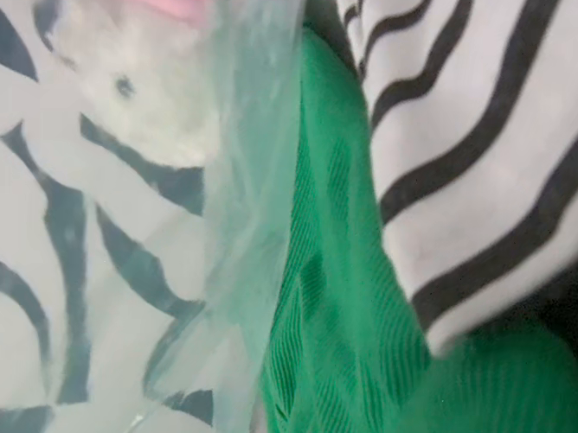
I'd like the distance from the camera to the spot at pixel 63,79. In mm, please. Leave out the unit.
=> 493
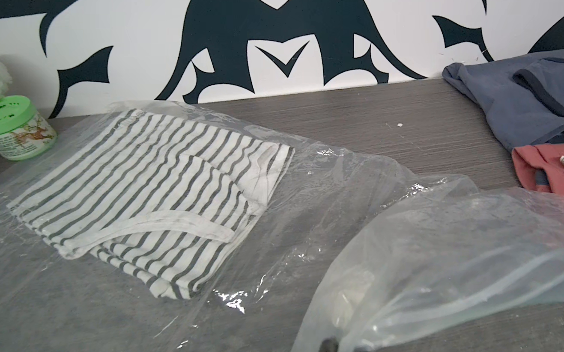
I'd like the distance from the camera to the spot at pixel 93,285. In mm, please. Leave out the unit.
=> 302
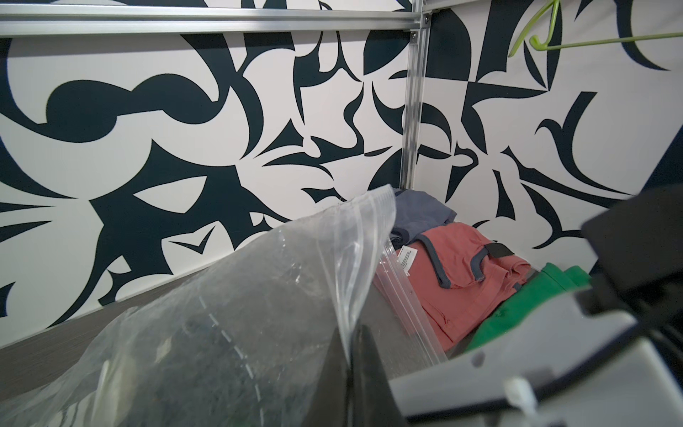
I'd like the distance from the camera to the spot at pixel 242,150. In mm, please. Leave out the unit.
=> 497
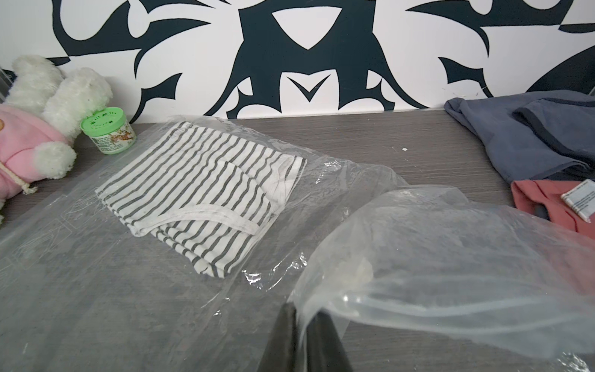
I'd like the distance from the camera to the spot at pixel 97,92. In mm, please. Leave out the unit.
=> 416
